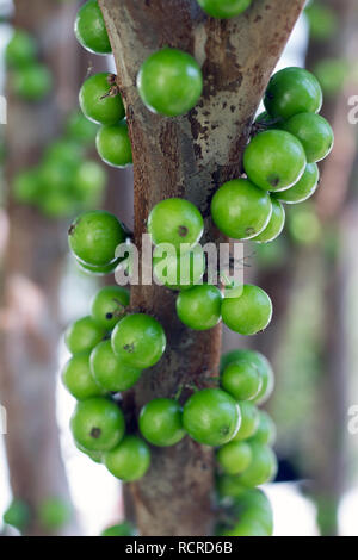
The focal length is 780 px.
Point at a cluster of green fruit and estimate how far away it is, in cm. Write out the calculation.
Pixel: (63, 174)
Edges: (41, 211), (94, 125)
Span in the image = √((94 - 41)² + (211 - 125)²) = 101 px
Physical span ≈ 5.9 cm
Distance from the camera = focal length · physical span / span in the image = 780 · 5.9 / 101 = 45.6 cm
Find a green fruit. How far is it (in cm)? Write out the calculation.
Pixel: (170, 82)
Edges: (170, 116), (171, 49)
Span in the image = √((171 - 170)² + (116 - 49)²) = 67 px
Physical span ≈ 1.8 cm
Distance from the camera = focal length · physical span / span in the image = 780 · 1.8 / 67 = 21.0 cm
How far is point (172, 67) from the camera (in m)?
0.213
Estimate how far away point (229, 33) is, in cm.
21.8
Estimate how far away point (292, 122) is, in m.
0.237
